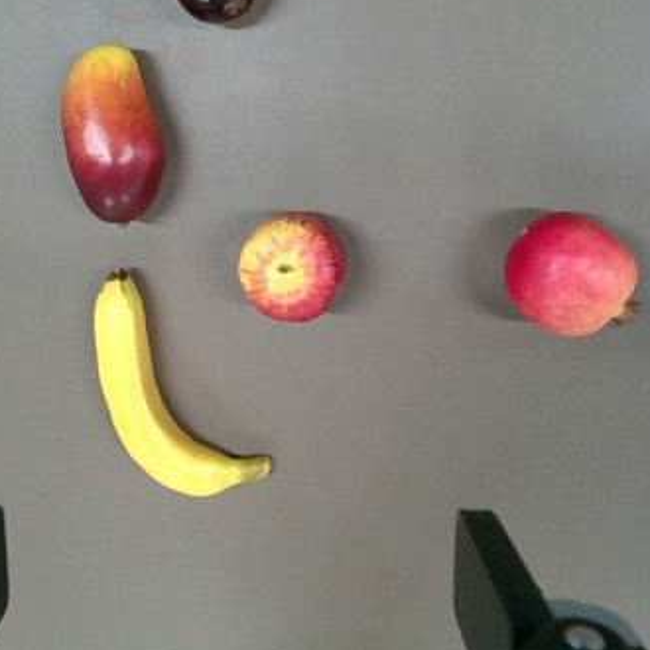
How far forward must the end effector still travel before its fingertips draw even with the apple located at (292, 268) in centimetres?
about 33.9 centimeters
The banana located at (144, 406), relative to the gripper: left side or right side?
left
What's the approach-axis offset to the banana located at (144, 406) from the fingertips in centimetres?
about 40.1 centimeters
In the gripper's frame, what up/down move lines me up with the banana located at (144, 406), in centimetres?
down: 8.3 centimeters
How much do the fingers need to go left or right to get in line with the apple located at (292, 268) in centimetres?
right: 1.9 centimeters
